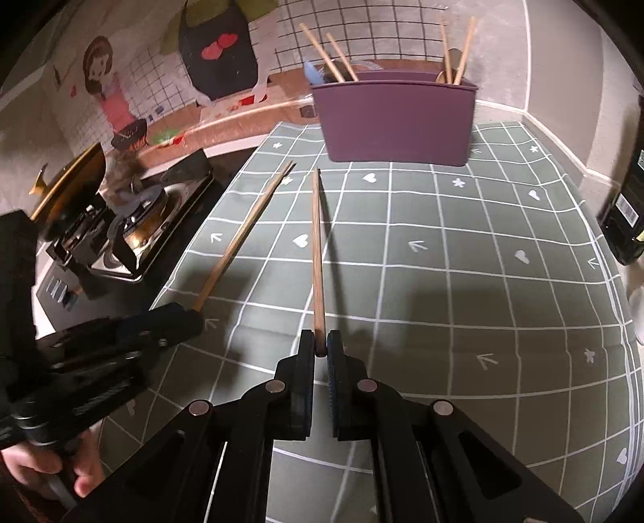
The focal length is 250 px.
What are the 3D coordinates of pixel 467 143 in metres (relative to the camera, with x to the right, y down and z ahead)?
(0.170, -0.152, 0.221)

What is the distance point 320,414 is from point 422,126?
28.5cm

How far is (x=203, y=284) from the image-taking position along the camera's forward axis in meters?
0.208

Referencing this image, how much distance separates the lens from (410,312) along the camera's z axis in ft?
0.511

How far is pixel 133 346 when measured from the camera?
3.78 inches

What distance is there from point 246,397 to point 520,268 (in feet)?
0.688

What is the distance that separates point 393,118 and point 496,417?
0.932 ft

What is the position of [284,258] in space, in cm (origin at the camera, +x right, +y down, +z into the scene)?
(-3.1, -1.3, 20.9)

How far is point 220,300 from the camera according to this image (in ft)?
0.633

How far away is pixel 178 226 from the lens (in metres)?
0.276

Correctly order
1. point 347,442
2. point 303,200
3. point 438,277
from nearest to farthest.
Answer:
point 347,442 → point 438,277 → point 303,200

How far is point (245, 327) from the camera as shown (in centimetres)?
17.3

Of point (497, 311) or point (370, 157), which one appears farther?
point (370, 157)

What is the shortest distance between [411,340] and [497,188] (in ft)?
0.677

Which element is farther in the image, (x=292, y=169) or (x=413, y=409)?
(x=292, y=169)

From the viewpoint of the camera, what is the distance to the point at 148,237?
0.909ft

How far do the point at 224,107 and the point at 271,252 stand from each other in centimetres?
39.6

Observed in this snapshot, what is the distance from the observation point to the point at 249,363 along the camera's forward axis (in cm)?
15.5

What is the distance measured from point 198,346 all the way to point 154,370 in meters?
0.051

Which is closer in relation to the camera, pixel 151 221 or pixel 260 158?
pixel 151 221

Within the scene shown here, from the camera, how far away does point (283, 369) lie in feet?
0.299

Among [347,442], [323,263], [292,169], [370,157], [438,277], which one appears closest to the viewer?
[347,442]

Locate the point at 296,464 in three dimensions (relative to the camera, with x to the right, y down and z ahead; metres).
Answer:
(-0.014, 0.109, 0.110)
